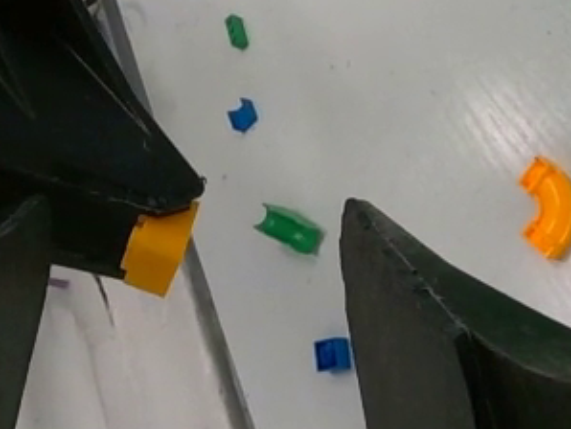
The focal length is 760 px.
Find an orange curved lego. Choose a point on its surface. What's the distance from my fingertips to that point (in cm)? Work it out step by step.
Where the fingertips would meet: at (193, 214), depth ≈ 14.9 cm
Orange curved lego: at (552, 234), depth ≈ 31.5 cm
Forward = object depth − fingertip depth = 31.5 − 14.9 = 16.6 cm
Right of the fingertips ≈ 14.5 cm
Down from the fingertips ≈ 2.9 cm
Total distance = √(forward² + right² + down²) = √(16.6² + 14.5² + 2.9²) = 22.2 cm
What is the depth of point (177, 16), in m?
0.592
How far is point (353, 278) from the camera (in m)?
0.131
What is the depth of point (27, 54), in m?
0.174
